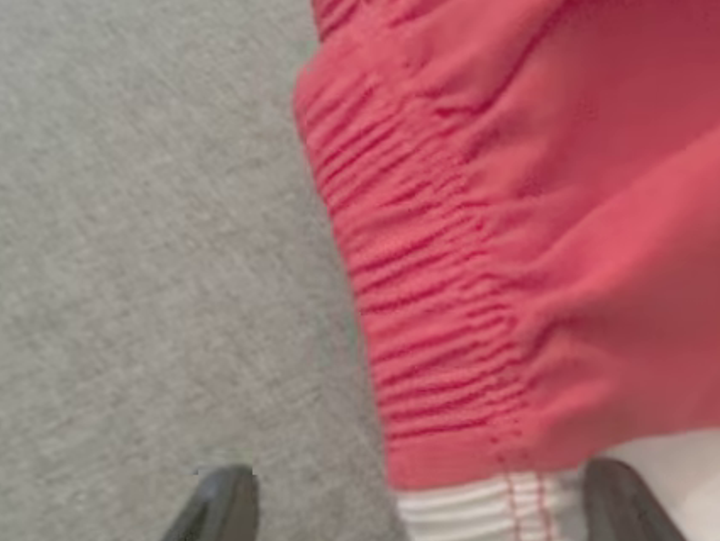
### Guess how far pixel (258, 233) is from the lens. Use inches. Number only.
5.9

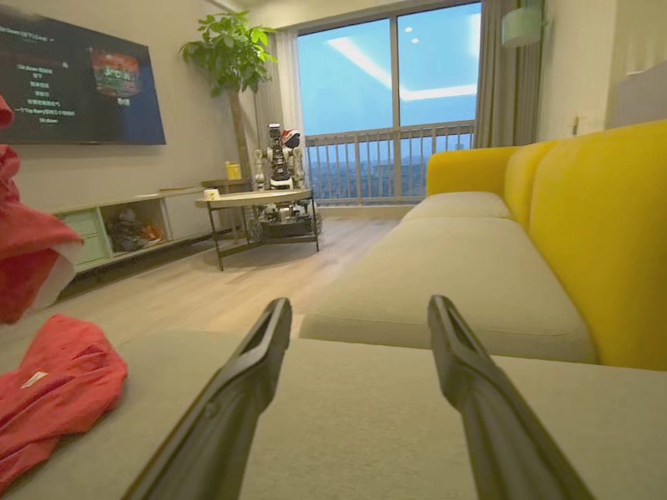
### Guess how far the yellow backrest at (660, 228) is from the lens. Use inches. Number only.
17.4

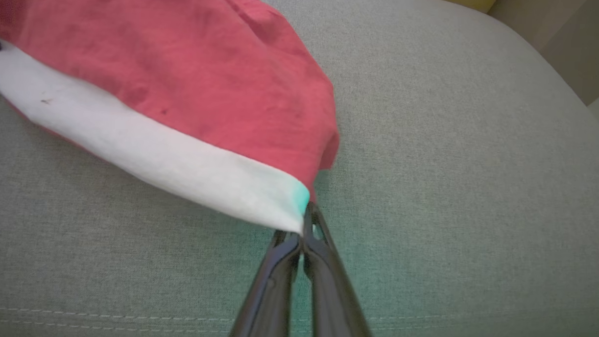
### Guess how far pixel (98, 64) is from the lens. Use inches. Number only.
6.7

